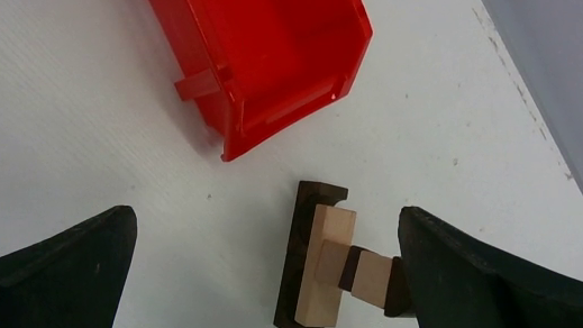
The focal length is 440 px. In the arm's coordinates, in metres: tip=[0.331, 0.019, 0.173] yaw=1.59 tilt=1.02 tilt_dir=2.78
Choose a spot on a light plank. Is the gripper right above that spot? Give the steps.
Light plank: pixel (325, 269)
Spot straight below the gripper: (139, 216)
Gap right in the image ≈ 0.124 m
Gap up in the image ≈ -0.040 m
Image right, in the arm's axes = (cos(yaw), sin(yaw)) = (cos(1.59), sin(1.59)) = (-0.019, 1.000)
Image up, in the arm's axes = (-sin(yaw), cos(yaw)) = (-1.000, -0.019)
Move = gap right * image right + gap up * image up = 0.124 * (-0.019, 1.000) + (-0.040) * (-1.000, -0.019) = (0.038, 0.125) m
Target = tip + move = (0.331, 0.019) + (0.038, 0.125) = (0.369, 0.144) m
Length of the move = sqrt(0.038^2 + 0.125^2) = 0.131 m
Lined up (within 0.02 m)? 0.131 >= 0.02, so no
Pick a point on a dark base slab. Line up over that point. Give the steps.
Dark base slab: pixel (299, 263)
Spot straight below the gripper: (139, 216)
Gap right in the image ≈ 0.121 m
Gap up in the image ≈ -0.039 m
Image right, in the arm's axes = (cos(yaw), sin(yaw)) = (cos(1.59), sin(1.59)) = (-0.019, 1.000)
Image up, in the arm's axes = (-sin(yaw), cos(yaw)) = (-1.000, -0.019)
Move = gap right * image right + gap up * image up = 0.121 * (-0.019, 1.000) + (-0.039) * (-1.000, -0.019) = (0.037, 0.122) m
Target = tip + move = (0.331, 0.019) + (0.037, 0.122) = (0.368, 0.141) m
Length of the move = sqrt(0.037^2 + 0.122^2) = 0.127 m
Lined up to begin with (within 0.02 m)? 0.127 >= 0.02, so no
